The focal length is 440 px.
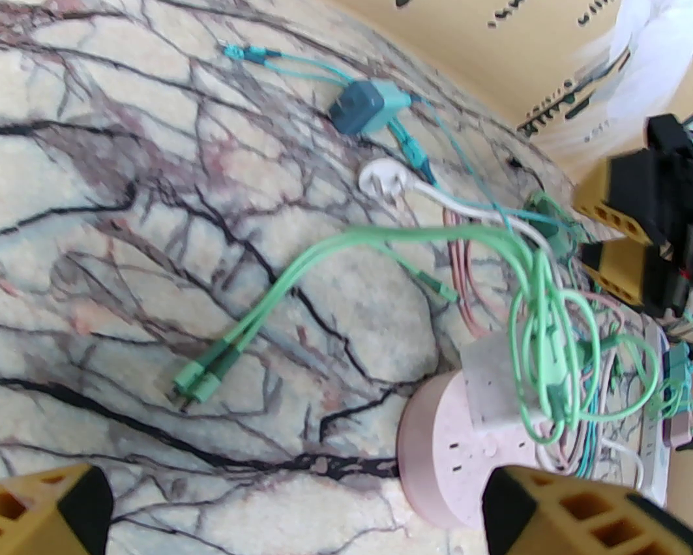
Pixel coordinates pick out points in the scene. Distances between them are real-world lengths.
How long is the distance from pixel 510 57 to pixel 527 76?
4.0 centimetres

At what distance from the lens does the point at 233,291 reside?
210 millimetres

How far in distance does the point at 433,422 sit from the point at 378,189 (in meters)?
0.156

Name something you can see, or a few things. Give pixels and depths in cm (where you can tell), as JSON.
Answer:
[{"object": "light green cable", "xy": [337, 239]}, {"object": "round pink socket", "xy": [441, 457], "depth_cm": 20.6}, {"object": "flat white plug", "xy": [383, 179], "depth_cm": 28.2}, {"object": "marble table", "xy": [49, 220], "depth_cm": 16.6}]

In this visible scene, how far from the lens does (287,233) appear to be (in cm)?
24.3

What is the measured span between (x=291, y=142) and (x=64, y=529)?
0.841ft

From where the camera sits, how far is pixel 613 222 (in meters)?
0.227

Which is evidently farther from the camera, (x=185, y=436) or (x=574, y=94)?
(x=574, y=94)

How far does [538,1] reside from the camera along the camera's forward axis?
15.44 inches

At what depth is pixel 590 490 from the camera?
0.073m

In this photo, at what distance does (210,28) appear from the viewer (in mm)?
282

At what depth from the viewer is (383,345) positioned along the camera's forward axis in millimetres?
250

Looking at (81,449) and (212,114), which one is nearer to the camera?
(81,449)

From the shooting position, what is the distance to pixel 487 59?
18.87 inches

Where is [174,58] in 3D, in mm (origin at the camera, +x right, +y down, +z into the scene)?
(-112, -149, 249)

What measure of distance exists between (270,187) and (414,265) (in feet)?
0.360

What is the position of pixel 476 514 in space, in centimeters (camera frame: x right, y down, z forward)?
(7.4, 12.8, 20.3)

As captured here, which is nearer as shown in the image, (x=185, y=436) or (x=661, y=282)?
(x=185, y=436)
